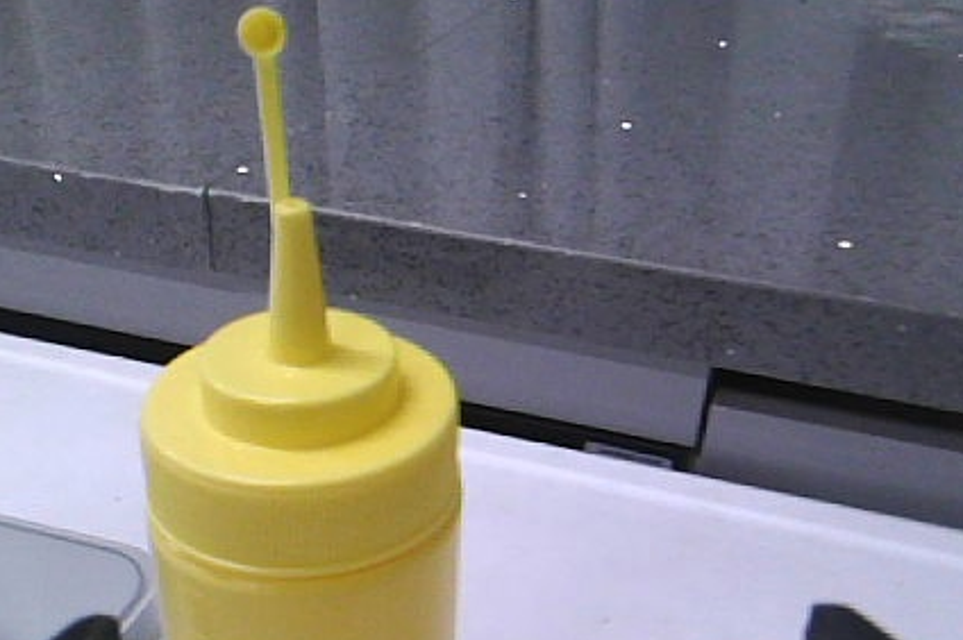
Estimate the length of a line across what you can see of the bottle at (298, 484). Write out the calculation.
True size ≈ 5.8 cm
Opposite edges: (148, 484), (459, 484)
Size in pixels = 459 - 148 = 311 px
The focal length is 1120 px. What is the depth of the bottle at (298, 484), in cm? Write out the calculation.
Depth = focal length · true size / size in pixels = 1120 · 5.8 / 311 = 20.9 cm
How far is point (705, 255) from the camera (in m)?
0.44
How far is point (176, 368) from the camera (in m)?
0.22
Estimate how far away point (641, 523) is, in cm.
44.8
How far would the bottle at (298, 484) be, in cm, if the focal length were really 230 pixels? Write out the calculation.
Depth = focal length · true size / size in pixels = 230 · 5.8 / 311 = 4.3 cm
